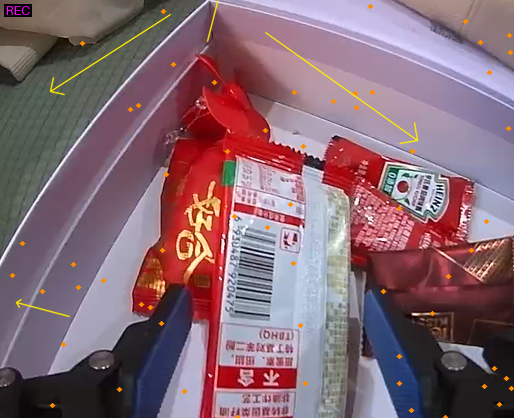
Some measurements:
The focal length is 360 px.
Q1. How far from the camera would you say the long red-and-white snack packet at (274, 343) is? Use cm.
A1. 10.7

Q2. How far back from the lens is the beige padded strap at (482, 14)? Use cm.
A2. 12.2

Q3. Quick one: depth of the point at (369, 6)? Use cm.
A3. 14.9

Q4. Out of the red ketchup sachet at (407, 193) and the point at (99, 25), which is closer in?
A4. red ketchup sachet at (407, 193)

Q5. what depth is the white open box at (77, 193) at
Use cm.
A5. 11.3

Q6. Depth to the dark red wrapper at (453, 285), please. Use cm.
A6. 10.5

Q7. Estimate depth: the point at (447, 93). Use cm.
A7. 13.0

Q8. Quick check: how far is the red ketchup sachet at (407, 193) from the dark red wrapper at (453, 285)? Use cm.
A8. 5.7

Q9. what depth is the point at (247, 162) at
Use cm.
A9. 12.7

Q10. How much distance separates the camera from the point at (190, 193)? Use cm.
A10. 13.5

